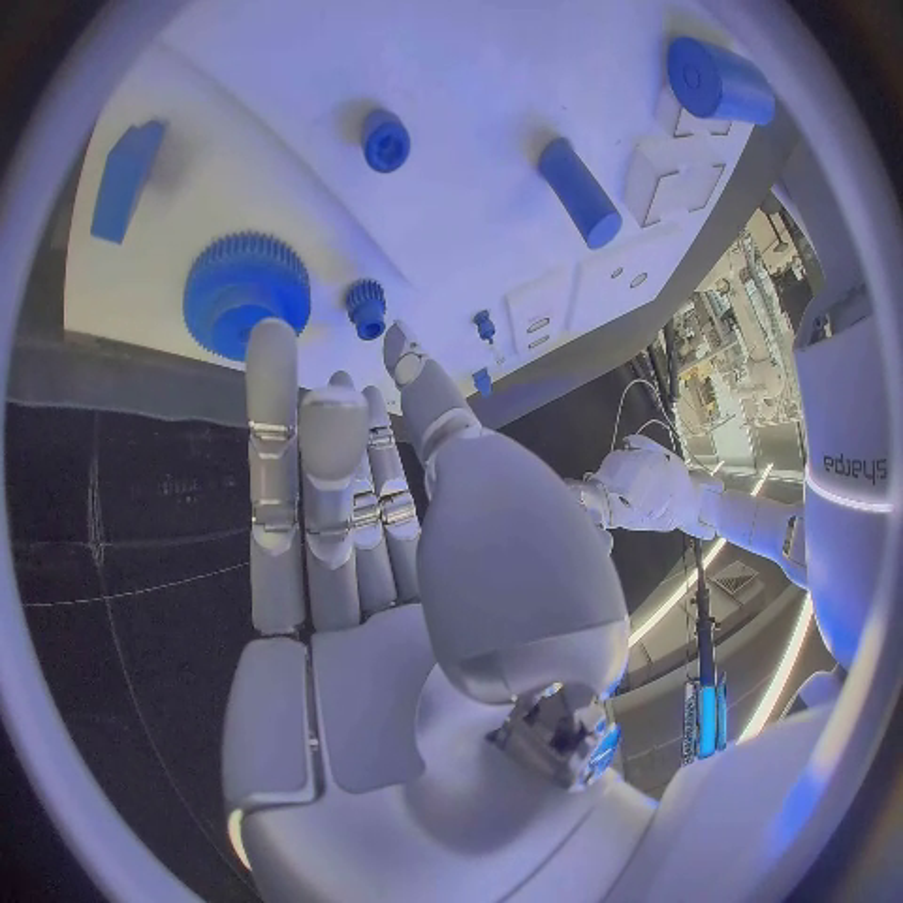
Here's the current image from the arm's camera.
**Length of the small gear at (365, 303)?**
Roughly 27mm

